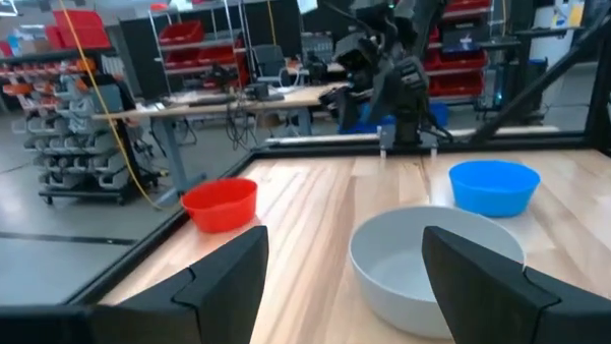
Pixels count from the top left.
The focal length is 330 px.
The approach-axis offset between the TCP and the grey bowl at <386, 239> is 24.1 cm.
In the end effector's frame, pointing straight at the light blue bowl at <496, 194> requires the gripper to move down.
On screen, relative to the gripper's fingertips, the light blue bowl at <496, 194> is higher.
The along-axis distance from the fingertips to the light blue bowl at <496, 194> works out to 32.6 cm.
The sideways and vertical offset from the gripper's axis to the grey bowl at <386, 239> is 6.9 cm to the right and 13.2 cm down.
